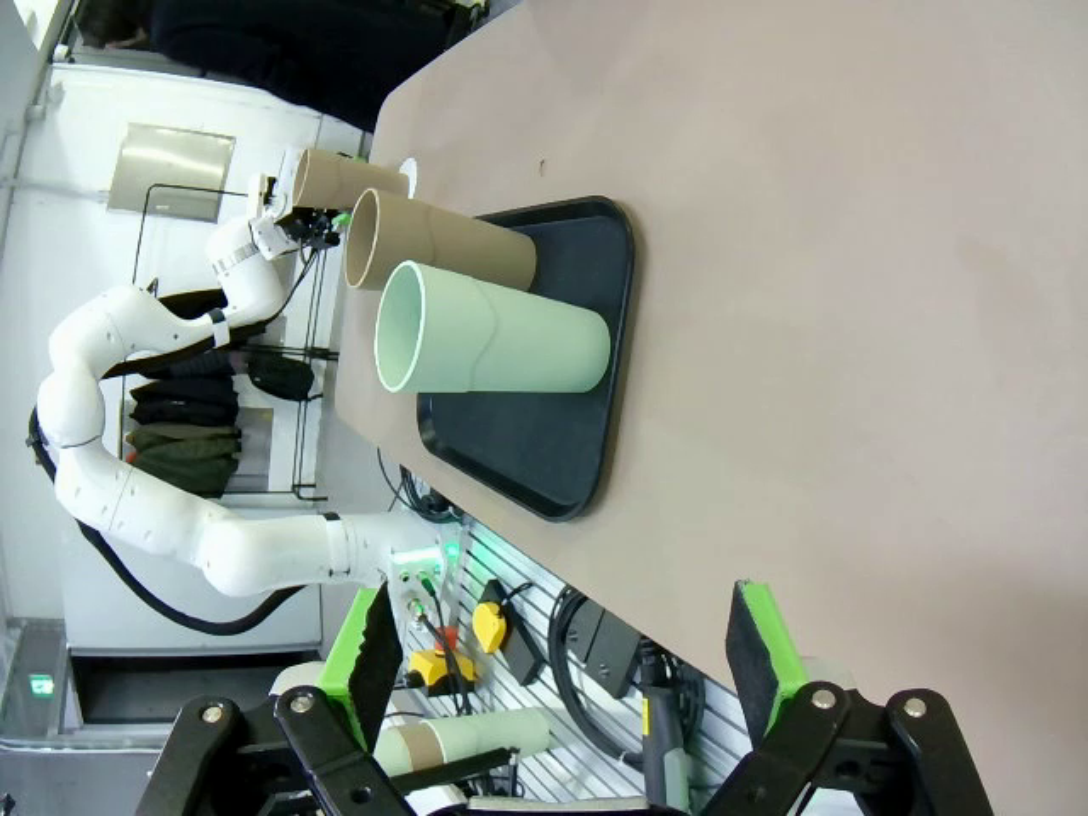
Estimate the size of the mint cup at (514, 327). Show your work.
Real size ~ 17.2 cm
Edge pixels: (376, 327), (607, 327)
Apparent size = 607 - 376 = 231 px
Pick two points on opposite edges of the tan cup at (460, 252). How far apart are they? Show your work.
Real size ~ 17.3 cm
Edge pixels: (347, 235), (535, 264)
Apparent size = sqrt((535 - 347)**2 + (264 - 235)**2) = 190 px
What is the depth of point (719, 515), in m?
0.38
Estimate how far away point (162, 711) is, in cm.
405.7
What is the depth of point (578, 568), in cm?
48.6
